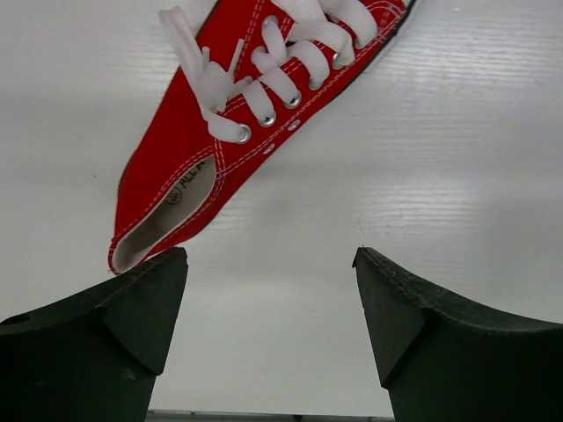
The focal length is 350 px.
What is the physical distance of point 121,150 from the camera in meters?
0.236

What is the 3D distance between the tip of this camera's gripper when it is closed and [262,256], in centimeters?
11.1

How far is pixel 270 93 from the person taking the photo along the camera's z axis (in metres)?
0.162

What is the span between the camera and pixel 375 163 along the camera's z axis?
0.235 metres

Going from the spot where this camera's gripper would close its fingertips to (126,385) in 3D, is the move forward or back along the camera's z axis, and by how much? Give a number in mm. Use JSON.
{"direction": "back", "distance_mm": 52}

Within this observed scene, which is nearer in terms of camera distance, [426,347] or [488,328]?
[488,328]

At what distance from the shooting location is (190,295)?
27.3cm

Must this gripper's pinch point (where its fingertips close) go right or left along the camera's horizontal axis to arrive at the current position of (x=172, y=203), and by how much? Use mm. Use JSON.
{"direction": "left", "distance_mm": 56}

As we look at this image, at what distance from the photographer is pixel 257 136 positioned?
16.9cm

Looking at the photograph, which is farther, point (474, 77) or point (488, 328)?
point (474, 77)

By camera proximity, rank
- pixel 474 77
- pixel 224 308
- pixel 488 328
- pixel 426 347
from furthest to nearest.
pixel 224 308, pixel 474 77, pixel 426 347, pixel 488 328

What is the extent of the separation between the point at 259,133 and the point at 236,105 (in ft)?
0.055

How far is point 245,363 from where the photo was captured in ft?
0.963

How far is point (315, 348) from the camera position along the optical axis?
0.940 feet

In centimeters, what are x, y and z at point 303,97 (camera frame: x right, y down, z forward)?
(0.9, -5.8, 16.7)

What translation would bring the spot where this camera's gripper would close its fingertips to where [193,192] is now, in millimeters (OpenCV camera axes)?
(-43, -29, 38)

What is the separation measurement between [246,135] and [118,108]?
115 mm

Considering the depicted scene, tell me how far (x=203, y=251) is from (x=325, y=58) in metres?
0.163

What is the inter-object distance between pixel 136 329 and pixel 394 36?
0.685 feet

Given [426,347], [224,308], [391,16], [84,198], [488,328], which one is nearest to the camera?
[488,328]

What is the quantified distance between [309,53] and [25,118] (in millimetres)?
200

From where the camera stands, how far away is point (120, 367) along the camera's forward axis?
0.310 feet

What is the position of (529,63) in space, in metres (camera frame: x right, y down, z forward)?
(0.152, -0.095, 0.212)

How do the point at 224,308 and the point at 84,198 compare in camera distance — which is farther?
the point at 224,308

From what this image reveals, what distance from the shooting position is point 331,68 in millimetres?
164

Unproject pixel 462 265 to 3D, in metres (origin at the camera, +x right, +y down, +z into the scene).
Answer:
(0.135, 0.038, 0.258)

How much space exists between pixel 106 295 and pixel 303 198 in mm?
168
